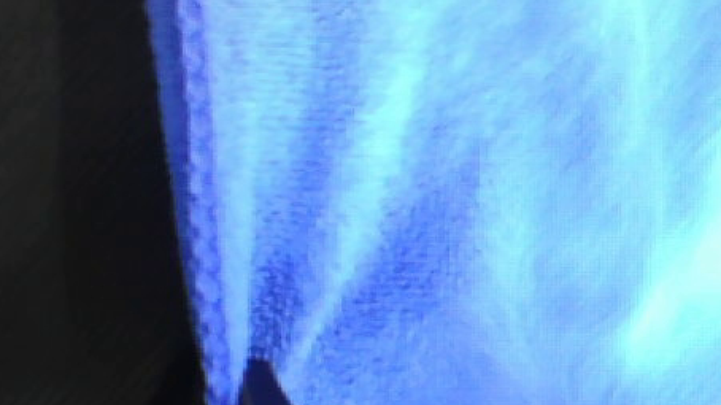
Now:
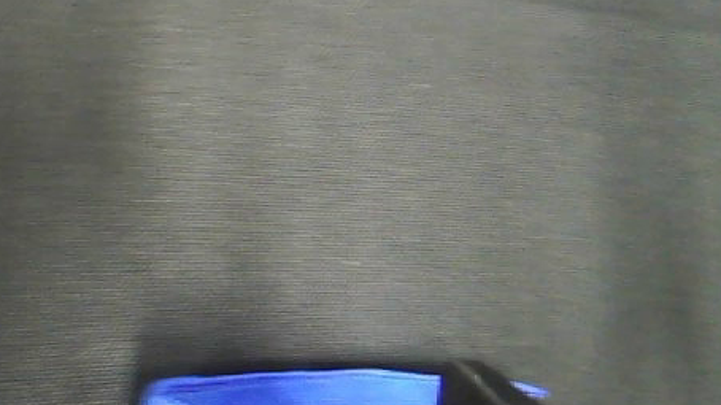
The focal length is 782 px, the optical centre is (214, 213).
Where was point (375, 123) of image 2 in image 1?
out of view
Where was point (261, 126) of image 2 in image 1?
out of view
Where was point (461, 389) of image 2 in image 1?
on the gripper
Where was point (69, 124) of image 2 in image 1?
out of view
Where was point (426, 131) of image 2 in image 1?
out of view
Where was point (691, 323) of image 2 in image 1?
out of view
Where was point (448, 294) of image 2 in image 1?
out of view
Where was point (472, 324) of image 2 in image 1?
out of view
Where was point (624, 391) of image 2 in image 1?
out of view
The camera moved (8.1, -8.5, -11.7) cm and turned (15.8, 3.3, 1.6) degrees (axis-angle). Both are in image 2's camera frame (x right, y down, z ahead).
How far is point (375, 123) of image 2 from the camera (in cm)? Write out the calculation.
Match in image 1: out of view, so can't triangulate
Depth: about 29.8 cm
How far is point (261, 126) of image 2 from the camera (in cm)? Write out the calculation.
Match in image 1: out of view, so can't triangulate
Depth: about 28.0 cm
